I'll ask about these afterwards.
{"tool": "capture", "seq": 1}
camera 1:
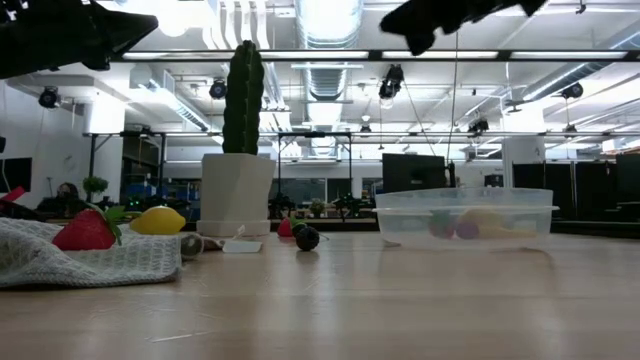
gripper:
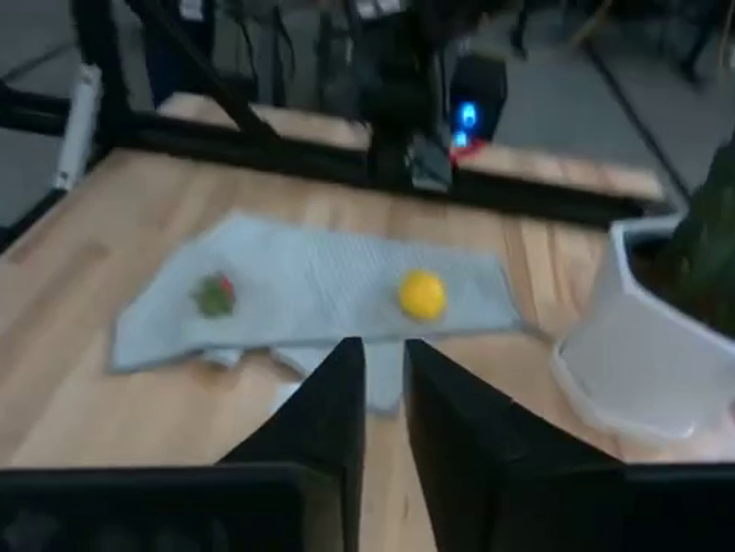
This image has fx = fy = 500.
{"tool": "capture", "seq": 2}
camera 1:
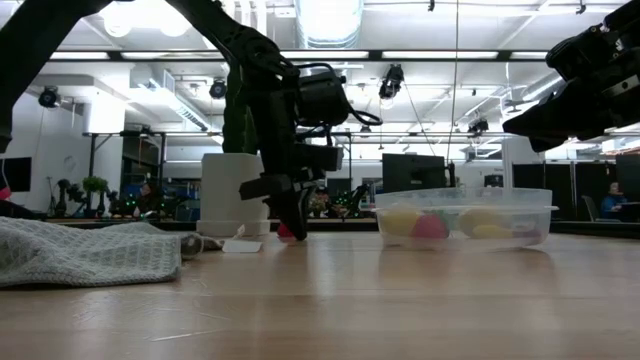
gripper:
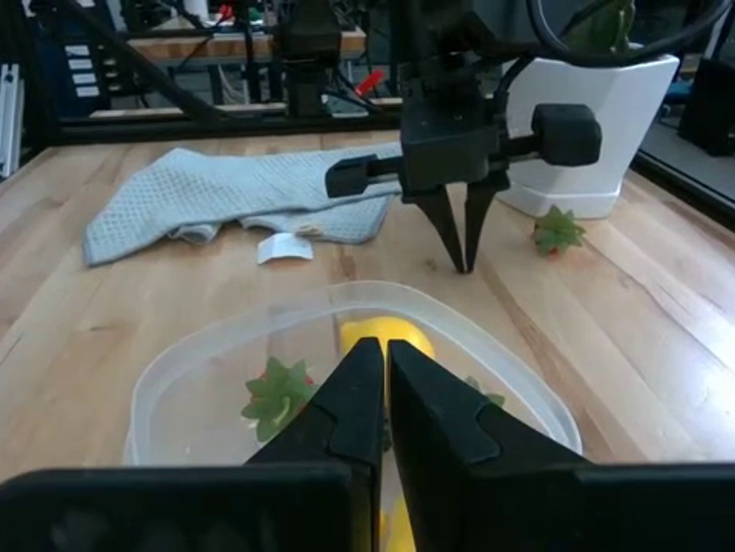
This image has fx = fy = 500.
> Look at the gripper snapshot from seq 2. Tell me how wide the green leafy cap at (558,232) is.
A grasp on the green leafy cap at (558,232) requires a jaw opening of about 3.6 cm.
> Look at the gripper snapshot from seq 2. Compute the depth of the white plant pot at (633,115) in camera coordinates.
The estimated depth of the white plant pot at (633,115) from the camera is 41.5 cm.
